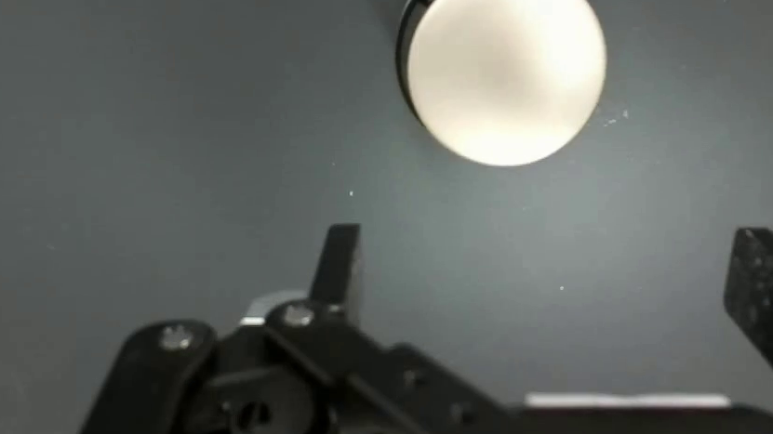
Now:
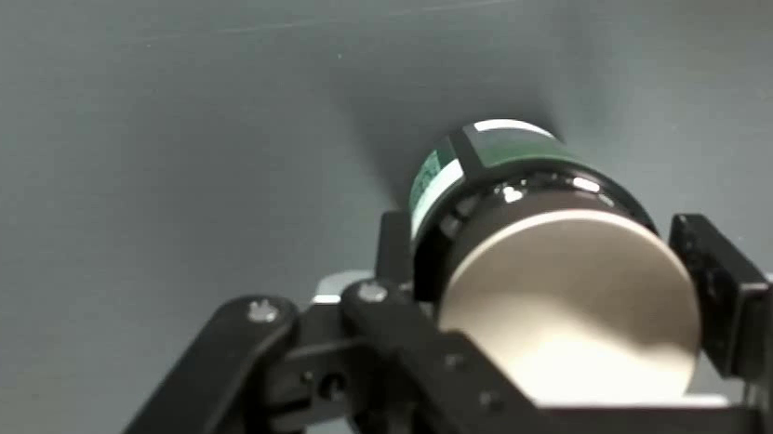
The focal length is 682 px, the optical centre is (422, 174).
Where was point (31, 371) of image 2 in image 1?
[89, 175]
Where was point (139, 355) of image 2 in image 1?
[178, 162]
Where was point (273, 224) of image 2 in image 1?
[287, 50]
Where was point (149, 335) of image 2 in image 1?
[186, 146]
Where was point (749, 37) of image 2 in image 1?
out of view
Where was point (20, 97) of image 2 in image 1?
out of view
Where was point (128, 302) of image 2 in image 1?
[168, 117]
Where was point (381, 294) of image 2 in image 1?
on the gripper
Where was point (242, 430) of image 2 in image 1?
on the gripper
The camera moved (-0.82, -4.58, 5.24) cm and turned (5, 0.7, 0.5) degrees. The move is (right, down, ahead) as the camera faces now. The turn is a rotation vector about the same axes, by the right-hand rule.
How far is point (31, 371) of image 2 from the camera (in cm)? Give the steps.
Same point in image 1: (89, 175)
Lens distortion: small
With the camera's turn undone = (89, 175) rotated by (-5, -0.7, -0.5) degrees = (77, 238)
Parallax in y = 238 − 371 = -133 px
Pixels from centre = 238 − 174 = 64 px
Depth = (focal length × move down − pixels from centre × move ahead) / parallax = (682 × (-4.58) − 64 × 5.24) / (-133) = (-3123.56 − 335.36) / (-133) = -3458.92 / (-133) = 26.0 cm
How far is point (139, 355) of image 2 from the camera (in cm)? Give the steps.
Same point in image 1: (178, 162)
Lens distortion: small
With the camera's turn undone = (178, 162) rotated by (-5, -0.7, -0.5) degrees = (168, 224)
Parallax in y = 224 − 355 = -131 px
Pixels from centre = 224 − 174 = 50 px
Depth = (focal length × move down − pixels from centre × move ahead) / parallax = (682 × (-4.58) − 50 × 5.24) / (-131) = (-3123.56 − 262) / (-131) = -3385.56 / (-131) = 25.8 cm
